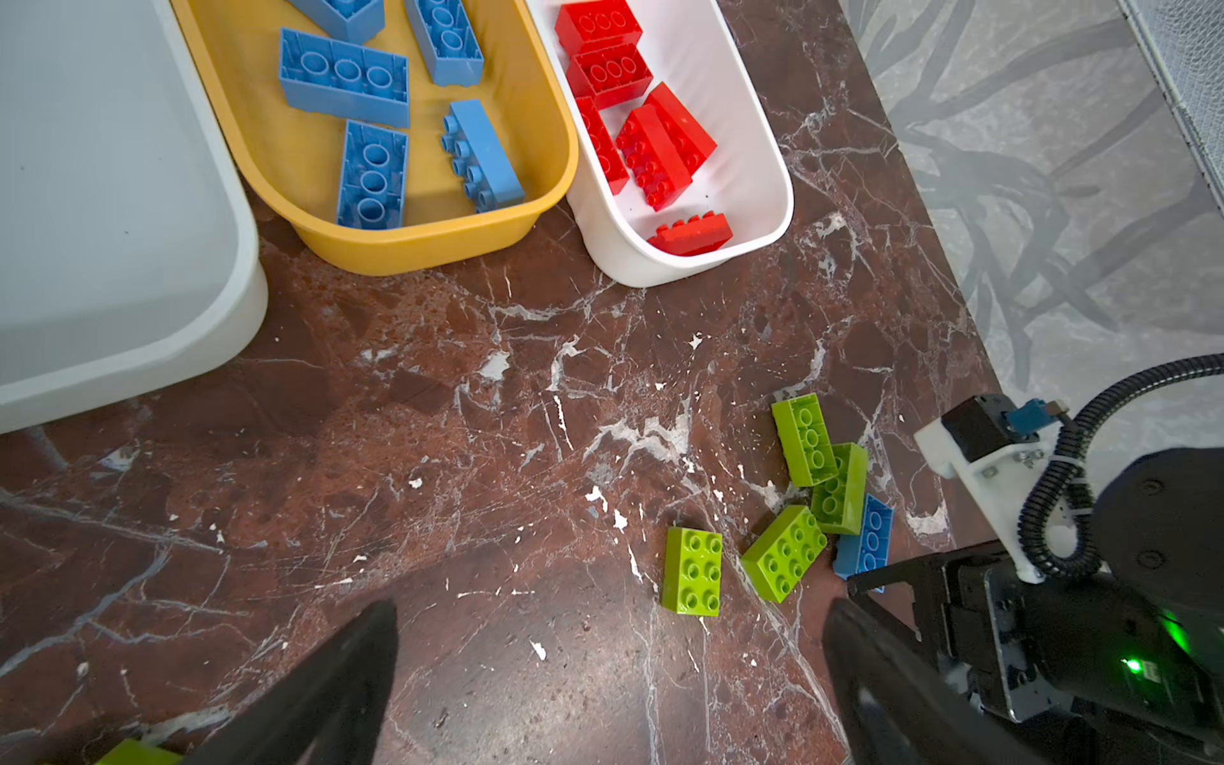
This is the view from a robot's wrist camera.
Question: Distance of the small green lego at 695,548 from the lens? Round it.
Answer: Maybe 28 centimetres.

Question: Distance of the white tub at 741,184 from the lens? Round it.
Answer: Maybe 35 centimetres.

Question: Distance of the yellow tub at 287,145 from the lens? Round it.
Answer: Maybe 24 centimetres.

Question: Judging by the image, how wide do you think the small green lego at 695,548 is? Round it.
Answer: I'd estimate 4 centimetres.

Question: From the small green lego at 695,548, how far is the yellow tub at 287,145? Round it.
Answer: I get 33 centimetres.

